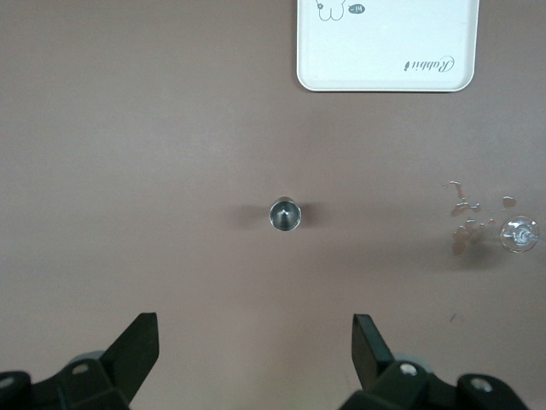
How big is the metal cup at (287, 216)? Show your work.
Actual size: about 5.5 cm
Endpoints: (272, 206), (299, 224)
Apparent size = sqrt((299 - 272)^2 + (224 - 206)^2) = 32 px
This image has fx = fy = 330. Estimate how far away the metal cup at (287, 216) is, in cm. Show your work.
Distance from the camera = focal length * actual size / apparent size = 330 * 5.5 / 32 = 56.7 cm
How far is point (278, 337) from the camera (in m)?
0.642
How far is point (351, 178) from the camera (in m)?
0.603
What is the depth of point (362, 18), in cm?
56.8
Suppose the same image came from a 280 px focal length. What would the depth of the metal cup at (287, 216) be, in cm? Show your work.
Distance from the camera = focal length * actual size / apparent size = 280 * 5.5 / 32 = 48.1 cm
